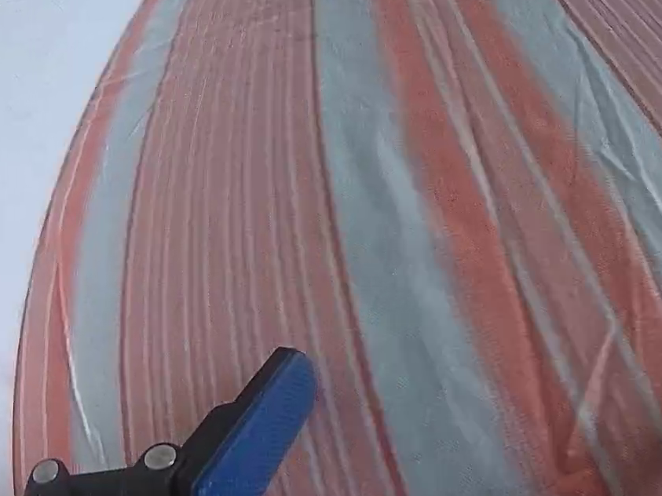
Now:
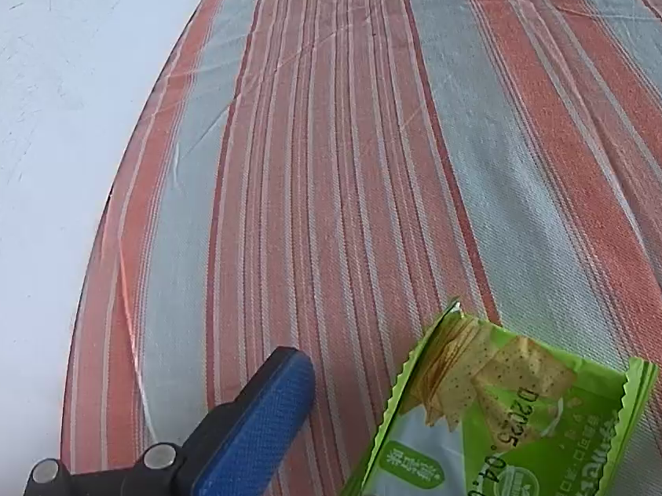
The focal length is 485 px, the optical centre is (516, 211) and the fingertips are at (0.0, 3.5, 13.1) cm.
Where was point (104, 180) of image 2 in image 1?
[48, 183]
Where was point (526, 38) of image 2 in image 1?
[413, 22]
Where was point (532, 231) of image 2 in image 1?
[388, 207]
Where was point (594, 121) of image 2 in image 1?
[465, 97]
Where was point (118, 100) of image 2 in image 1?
[57, 108]
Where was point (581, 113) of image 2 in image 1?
[453, 91]
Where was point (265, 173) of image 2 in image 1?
[173, 169]
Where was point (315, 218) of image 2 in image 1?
[209, 207]
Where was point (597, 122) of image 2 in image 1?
[467, 98]
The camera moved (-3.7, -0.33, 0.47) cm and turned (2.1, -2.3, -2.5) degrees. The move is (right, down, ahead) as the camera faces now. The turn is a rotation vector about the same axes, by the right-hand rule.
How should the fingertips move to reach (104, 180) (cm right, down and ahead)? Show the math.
Same point in image 1: (48, 183)
Lens distortion: too large to triangulate
Depth ≈ 14.4 cm
Right of the camera ≈ -16.8 cm
Down from the camera ≈ -1.3 cm
Offset = (right, down, depth) − fingertips = (-16.8, -1.3, 14.4) − (0.0, 3.5, 13.1) = (-16.8, -4.8, 1.3) cm
Would the fingertips close on that exact spot? no
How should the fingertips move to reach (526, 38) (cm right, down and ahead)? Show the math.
Same point in image 1: (413, 22)
Lens distortion: too large to triangulate
Depth ≈ 19.3 cm
Right of the camera ≈ 0.4 cm
Down from the camera ≈ -7.2 cm
Offset = (right, down, depth) − fingertips = (0.4, -7.2, 19.3) − (0.0, 3.5, 13.1) = (0.4, -10.7, 6.2) cm
Would the fingertips close on that exact spot? no
